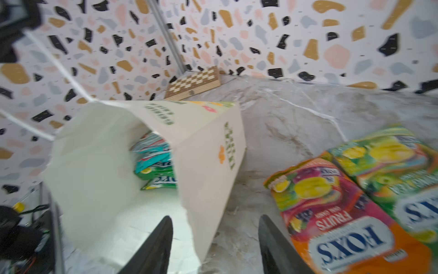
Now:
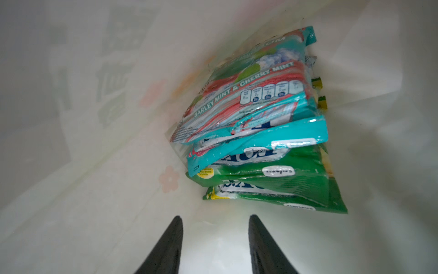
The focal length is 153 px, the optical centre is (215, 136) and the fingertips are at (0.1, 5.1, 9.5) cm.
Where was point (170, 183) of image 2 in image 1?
[122, 173]
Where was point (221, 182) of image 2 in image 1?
[154, 176]
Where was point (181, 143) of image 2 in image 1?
[136, 152]
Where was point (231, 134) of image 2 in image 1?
[163, 150]
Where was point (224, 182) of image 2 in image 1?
[155, 177]
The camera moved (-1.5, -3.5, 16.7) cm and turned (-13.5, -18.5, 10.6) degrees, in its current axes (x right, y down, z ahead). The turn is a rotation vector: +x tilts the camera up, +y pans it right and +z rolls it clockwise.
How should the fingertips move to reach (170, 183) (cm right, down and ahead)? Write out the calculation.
In image 1: (122, 173)
Lens distortion: small
Without the rotation = (122, 173) rotated by (13.5, 18.5, -10.6) degrees = (186, 144)
Disparity in y = 144 - 183 = -39 px
Pixels from centre = 144 - 136 = 8 px
Depth = (focal length × move down - pixels from centre × move ahead) / disparity = (153 × (-3.5) - 8 × 16.7) / (-39) = (-535.5 - 133.6) / (-39) = -669.1 / (-39) = 17.2 cm
Right of the camera ≈ -5.1 cm
Down from the camera ≈ 4.9 cm
Offset = (right, down, depth) - fingertips = (-5.1, 4.9, 17.2) - (0.1, 5.1, 9.5) = (-5.2, -0.2, 7.7) cm
Would the fingertips close on that exact spot? no
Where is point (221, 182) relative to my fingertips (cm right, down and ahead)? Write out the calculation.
In image 1: (154, 176)
Lens distortion: small
Without the rotation = (154, 176) rotated by (13.5, 18.5, -10.6) degrees = (212, 143)
Disparity in y = 143 - 182 = -39 px
Pixels from centre = 143 - 136 = 7 px
Depth = (focal length × move down - pixels from centre × move ahead) / disparity = (153 × (-3.5) - 7 × 16.7) / (-39) = (-535.5 - 116.9) / (-39) = -652.4 / (-39) = 16.7 cm
Right of the camera ≈ 0.7 cm
Down from the camera ≈ 4.7 cm
Offset = (right, down, depth) - fingertips = (0.7, 4.7, 16.7) - (0.1, 5.1, 9.5) = (0.6, -0.4, 7.2) cm
Would the fingertips close on that exact spot? no
